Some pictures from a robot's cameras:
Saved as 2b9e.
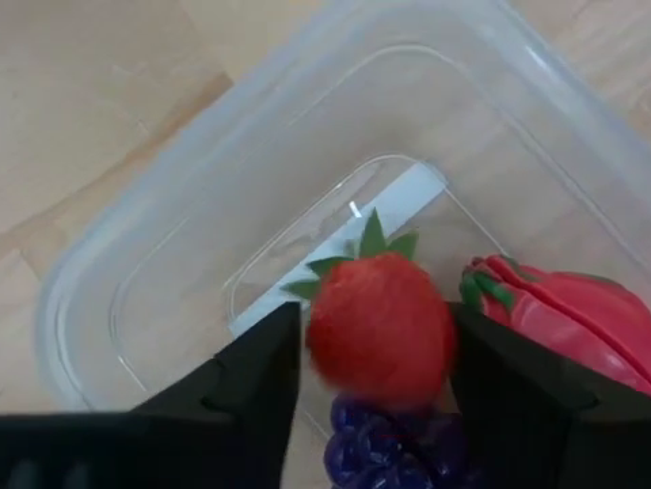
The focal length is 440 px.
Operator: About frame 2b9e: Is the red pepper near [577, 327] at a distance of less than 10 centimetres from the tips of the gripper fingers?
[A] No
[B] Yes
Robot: B
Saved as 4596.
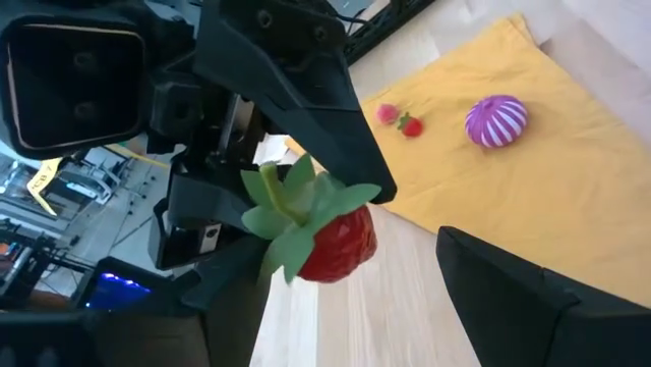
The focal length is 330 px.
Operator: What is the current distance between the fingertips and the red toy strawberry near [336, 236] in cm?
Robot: 2.3 centimetres
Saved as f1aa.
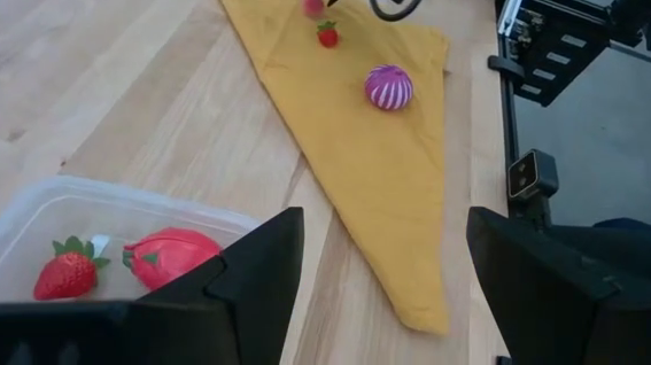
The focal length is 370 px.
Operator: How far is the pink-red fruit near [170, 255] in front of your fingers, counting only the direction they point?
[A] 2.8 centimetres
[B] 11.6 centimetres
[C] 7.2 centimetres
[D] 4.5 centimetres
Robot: B
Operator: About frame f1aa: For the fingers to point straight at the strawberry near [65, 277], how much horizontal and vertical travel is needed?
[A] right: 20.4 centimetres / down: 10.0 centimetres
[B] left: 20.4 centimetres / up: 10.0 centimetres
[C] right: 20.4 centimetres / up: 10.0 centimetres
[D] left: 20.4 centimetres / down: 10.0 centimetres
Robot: D
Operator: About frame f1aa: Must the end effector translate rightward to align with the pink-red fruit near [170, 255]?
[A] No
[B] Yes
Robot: A
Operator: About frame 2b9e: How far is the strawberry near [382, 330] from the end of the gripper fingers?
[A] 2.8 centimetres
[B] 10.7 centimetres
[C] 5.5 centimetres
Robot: A
